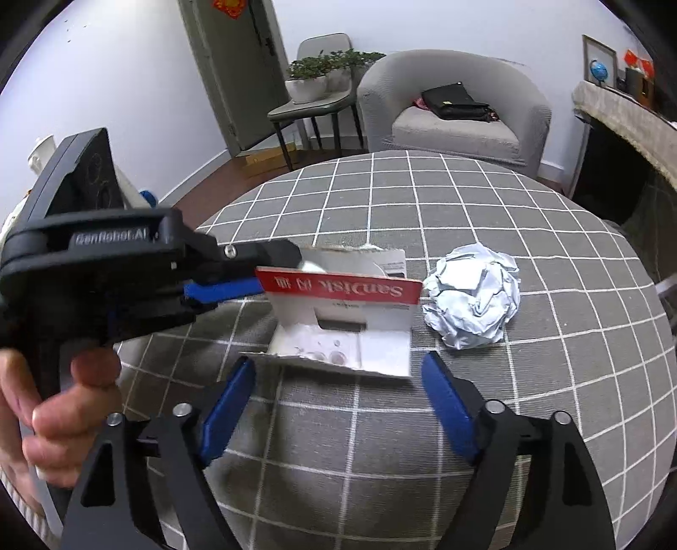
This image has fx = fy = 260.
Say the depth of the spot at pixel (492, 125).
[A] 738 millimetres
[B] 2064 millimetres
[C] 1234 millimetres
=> [A]
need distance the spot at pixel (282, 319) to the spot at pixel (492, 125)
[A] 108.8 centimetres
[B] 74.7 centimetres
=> [A]
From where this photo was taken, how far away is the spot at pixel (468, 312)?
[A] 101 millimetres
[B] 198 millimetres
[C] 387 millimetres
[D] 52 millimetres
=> [A]
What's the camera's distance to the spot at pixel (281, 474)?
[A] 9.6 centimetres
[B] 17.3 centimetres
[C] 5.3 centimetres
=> [A]
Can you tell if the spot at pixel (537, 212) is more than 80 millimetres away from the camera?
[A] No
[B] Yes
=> [B]
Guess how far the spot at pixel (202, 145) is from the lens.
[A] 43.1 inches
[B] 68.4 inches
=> [B]
